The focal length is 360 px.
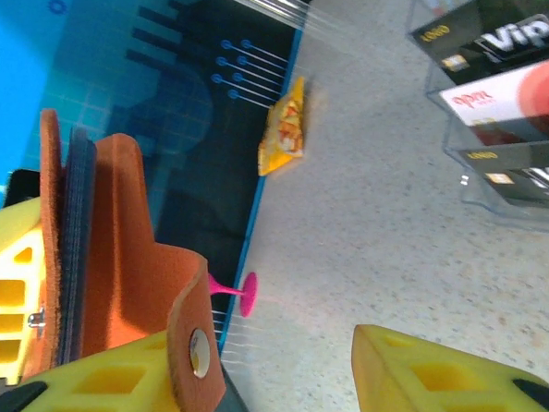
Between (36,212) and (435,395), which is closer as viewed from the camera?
(435,395)

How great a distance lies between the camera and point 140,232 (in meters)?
0.094

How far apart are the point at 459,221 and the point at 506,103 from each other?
101 millimetres

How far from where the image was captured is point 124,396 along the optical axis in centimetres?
6.0

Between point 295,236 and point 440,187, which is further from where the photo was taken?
point 295,236

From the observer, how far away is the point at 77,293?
0.080 meters

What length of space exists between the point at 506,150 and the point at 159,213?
1.989 ft

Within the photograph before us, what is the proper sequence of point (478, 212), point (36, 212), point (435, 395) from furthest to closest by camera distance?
point (478, 212) → point (36, 212) → point (435, 395)

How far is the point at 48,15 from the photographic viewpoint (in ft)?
2.031

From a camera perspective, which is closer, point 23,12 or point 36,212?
point 36,212

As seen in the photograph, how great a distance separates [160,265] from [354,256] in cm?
27.9

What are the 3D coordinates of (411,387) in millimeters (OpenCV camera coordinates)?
(24, 31, 61)

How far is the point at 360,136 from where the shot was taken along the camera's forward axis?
1.311 feet

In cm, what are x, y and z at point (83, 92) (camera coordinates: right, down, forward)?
(-33.9, -20.1, 63.6)

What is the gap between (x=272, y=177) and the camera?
2.120ft

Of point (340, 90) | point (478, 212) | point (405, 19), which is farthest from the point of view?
point (340, 90)

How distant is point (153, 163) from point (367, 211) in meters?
0.462

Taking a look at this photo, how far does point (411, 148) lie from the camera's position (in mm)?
314

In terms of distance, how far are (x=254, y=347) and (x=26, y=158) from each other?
49.3 centimetres

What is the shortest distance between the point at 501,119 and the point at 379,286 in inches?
6.72

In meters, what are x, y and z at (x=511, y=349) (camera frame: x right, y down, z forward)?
(0.128, 0.077, 0.193)

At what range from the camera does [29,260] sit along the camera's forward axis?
0.114 metres

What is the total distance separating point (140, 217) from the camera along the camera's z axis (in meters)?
0.093
